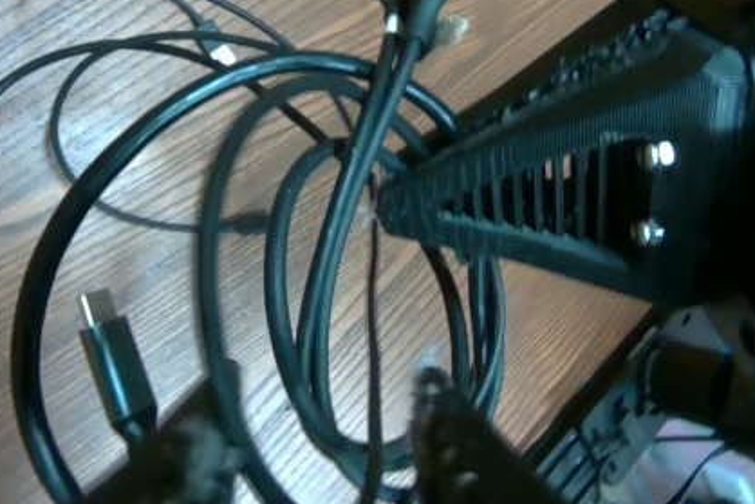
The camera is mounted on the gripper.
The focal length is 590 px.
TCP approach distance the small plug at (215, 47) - 30.7 centimetres
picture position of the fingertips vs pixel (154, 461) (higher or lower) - higher
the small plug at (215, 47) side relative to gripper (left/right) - left
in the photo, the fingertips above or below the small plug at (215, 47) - below
